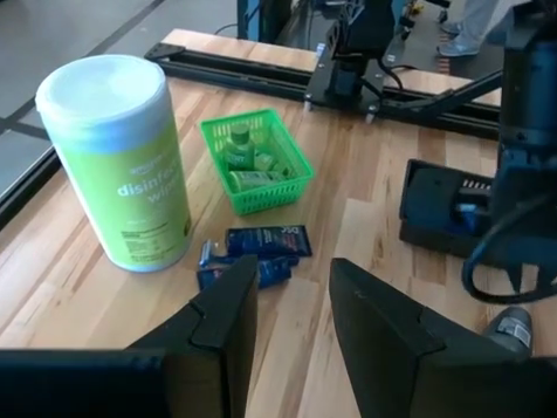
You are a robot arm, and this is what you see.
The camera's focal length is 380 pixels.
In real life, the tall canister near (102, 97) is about 8.9 in long.
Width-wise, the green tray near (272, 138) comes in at 4.4 in.
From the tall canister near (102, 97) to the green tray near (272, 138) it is 11.8 in.
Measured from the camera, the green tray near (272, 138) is 22.1 in away.
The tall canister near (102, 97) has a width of 4.0 in.
